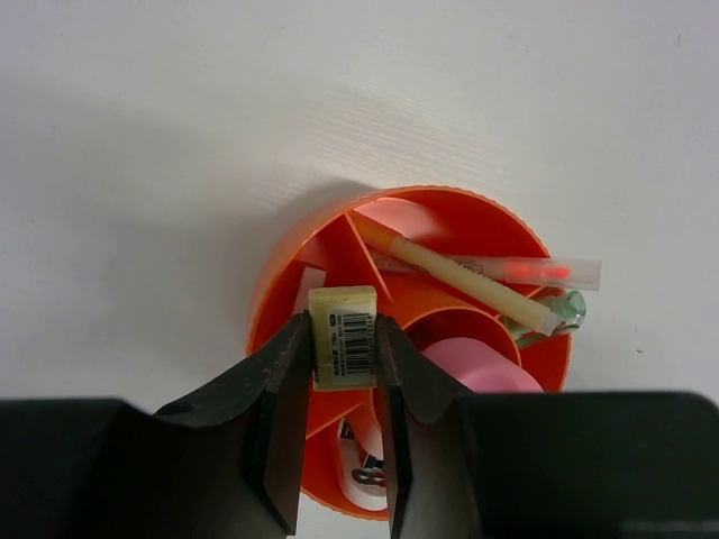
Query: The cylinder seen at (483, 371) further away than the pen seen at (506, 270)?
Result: no
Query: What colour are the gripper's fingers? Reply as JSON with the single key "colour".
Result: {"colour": "black"}
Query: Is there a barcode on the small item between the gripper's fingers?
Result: Yes, there is.
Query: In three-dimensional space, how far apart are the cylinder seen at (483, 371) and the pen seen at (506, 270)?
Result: approx. 6.8 cm
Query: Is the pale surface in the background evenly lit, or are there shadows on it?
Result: There are soft shadows on it.
